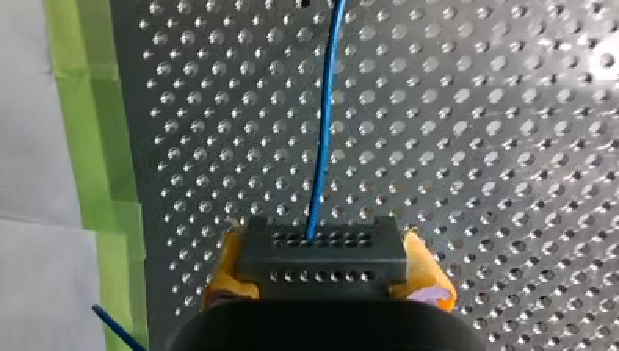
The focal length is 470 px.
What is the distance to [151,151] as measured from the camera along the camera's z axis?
13.72 inches

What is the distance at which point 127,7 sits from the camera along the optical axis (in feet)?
1.06

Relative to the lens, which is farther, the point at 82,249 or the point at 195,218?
the point at 82,249

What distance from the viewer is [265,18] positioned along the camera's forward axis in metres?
0.31

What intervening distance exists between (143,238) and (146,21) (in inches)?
6.36

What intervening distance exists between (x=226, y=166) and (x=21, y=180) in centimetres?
17.3

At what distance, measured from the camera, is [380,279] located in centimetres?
11.6

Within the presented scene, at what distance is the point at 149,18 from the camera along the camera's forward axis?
12.72 inches

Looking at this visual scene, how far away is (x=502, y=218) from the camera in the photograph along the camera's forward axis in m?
0.31

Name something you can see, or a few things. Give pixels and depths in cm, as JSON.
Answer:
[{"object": "dark connector", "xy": [356, 259], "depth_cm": 11.5}]

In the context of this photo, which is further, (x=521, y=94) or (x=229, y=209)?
(x=229, y=209)

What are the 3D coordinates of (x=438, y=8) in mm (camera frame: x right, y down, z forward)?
(78, -101, 288)

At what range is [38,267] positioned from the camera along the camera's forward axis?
1.313ft

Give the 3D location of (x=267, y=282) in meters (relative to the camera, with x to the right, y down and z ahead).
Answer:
(-0.011, 0.027, 0.118)

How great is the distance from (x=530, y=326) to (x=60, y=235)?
0.36 meters

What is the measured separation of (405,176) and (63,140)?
255mm

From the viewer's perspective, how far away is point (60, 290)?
40.2 cm

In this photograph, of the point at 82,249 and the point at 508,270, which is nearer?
the point at 508,270
